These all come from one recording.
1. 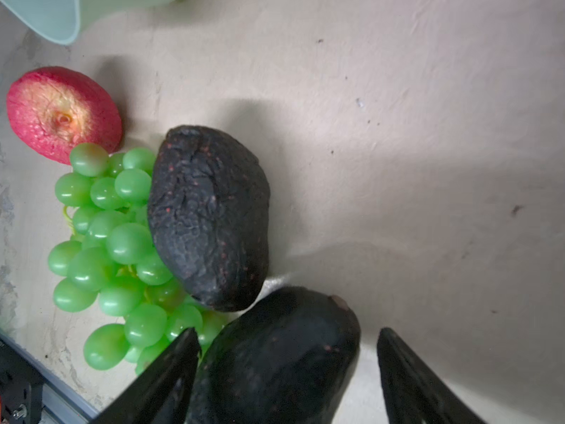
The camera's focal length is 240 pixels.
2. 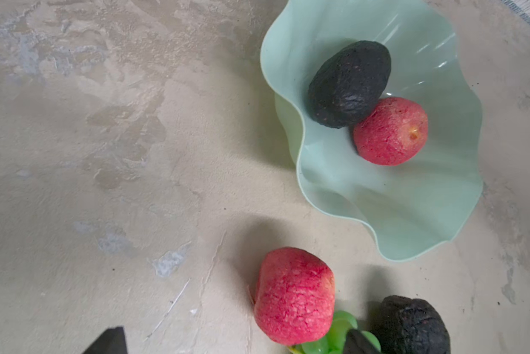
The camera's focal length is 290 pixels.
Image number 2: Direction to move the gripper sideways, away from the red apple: left.
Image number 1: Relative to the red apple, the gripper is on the right.
